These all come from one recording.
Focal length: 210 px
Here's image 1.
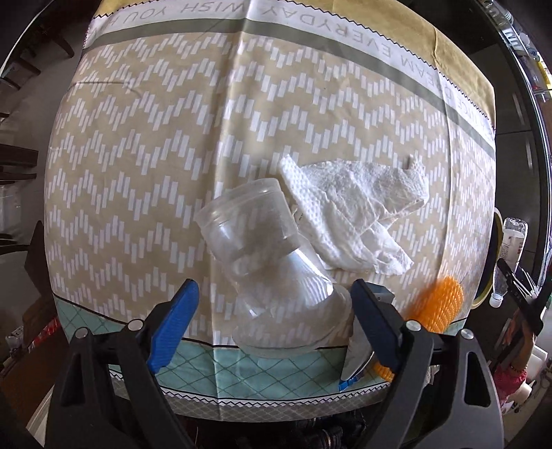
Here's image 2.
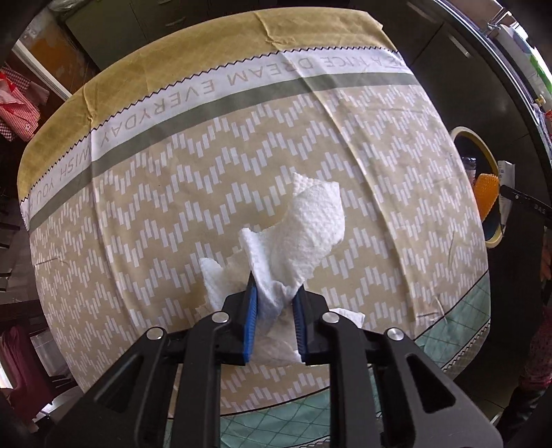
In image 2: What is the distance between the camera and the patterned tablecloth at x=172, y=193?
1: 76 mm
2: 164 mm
2
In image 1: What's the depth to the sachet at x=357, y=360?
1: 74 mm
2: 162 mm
2
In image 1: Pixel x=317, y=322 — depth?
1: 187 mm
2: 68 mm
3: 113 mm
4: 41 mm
3
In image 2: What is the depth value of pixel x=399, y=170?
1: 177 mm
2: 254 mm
1
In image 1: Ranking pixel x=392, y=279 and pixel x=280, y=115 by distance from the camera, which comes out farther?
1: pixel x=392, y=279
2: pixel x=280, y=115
1
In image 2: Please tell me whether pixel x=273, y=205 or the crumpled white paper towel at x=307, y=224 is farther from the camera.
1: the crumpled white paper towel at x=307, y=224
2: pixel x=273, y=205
2
